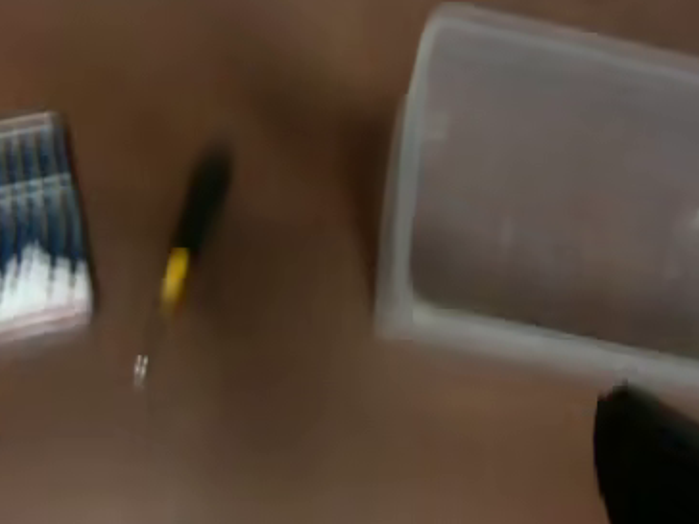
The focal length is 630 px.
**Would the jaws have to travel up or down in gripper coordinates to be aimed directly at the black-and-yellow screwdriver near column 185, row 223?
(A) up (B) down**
B

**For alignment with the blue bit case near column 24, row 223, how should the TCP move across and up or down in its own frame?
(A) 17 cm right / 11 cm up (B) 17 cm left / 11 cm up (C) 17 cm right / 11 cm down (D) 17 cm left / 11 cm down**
D

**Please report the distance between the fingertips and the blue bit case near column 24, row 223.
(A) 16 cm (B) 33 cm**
B

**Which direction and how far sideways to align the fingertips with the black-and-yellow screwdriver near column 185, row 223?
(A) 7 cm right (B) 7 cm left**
B

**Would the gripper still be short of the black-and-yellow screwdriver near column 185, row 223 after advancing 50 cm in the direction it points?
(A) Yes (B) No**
B

